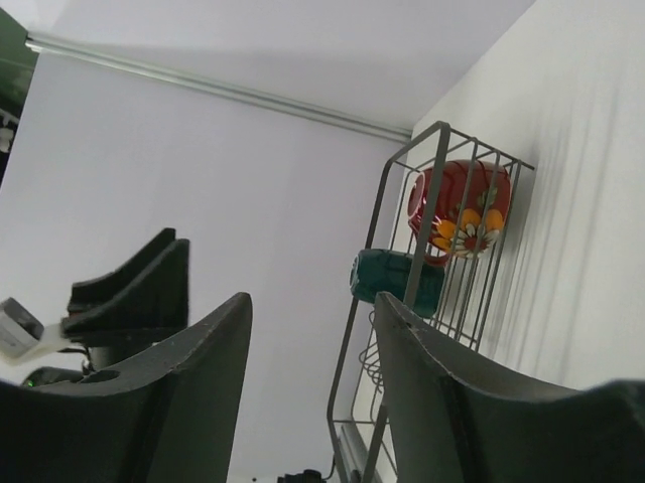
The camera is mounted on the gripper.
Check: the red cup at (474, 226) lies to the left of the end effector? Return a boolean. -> False
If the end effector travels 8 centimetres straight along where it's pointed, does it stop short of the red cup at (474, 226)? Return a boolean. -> True
